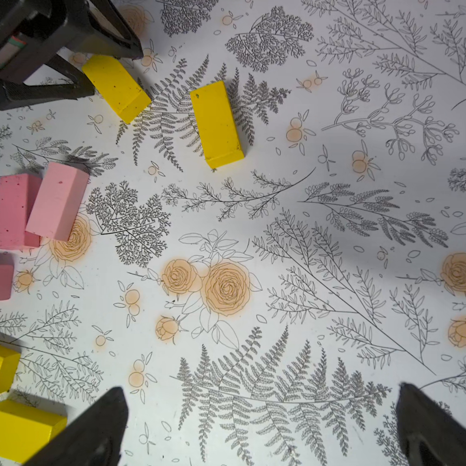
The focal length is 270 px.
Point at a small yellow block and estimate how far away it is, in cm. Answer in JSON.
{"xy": [216, 124], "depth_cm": 22.1}
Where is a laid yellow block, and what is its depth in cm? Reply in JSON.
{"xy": [18, 428], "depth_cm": 21.3}
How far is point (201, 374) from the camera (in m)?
0.21
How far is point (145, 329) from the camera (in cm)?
22.4
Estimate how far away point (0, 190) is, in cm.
24.1
